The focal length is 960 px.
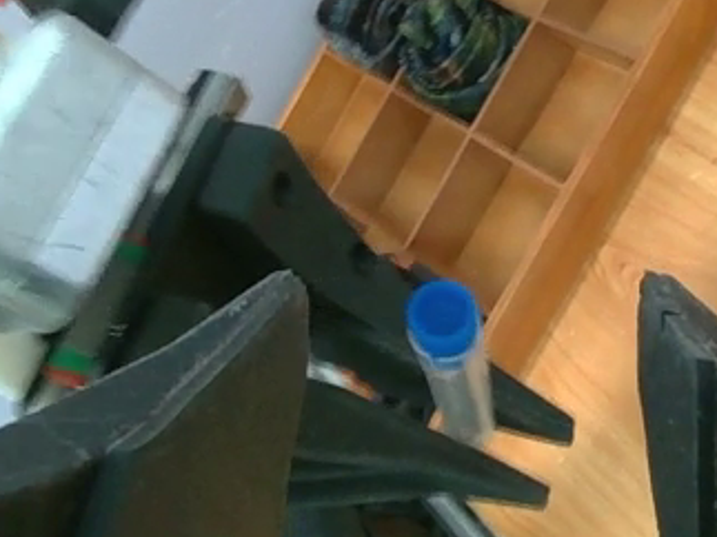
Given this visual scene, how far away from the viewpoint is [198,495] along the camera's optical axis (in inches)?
3.94

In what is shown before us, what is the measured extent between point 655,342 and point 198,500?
0.059m

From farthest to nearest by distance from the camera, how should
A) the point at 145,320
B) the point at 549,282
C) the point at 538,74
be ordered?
1. the point at 538,74
2. the point at 549,282
3. the point at 145,320

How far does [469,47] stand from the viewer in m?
0.583

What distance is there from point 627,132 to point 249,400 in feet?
1.494

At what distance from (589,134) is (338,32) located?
0.197 m

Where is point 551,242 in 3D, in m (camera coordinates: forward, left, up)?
(0.537, -0.111, 0.014)

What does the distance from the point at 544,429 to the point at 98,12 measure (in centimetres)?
15.8

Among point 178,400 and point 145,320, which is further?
point 145,320

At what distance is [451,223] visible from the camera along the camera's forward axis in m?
0.612

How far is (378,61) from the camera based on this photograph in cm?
63.8

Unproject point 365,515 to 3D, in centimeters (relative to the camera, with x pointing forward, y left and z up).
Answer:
(54.4, -0.7, -13.4)

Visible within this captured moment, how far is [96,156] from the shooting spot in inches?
5.71

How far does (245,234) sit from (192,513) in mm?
109

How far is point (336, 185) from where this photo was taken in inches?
26.31

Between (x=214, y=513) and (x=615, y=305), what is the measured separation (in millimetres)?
469

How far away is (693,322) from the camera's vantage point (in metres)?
0.113

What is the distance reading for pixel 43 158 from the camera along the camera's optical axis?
14.1 centimetres

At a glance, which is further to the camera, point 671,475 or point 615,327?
point 615,327

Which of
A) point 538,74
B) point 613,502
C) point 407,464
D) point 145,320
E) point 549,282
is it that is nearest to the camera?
point 145,320

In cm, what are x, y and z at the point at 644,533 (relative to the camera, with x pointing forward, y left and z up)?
(50.2, -15.2, -14.0)

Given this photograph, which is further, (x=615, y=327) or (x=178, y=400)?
(x=615, y=327)

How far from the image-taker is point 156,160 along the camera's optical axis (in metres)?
0.152
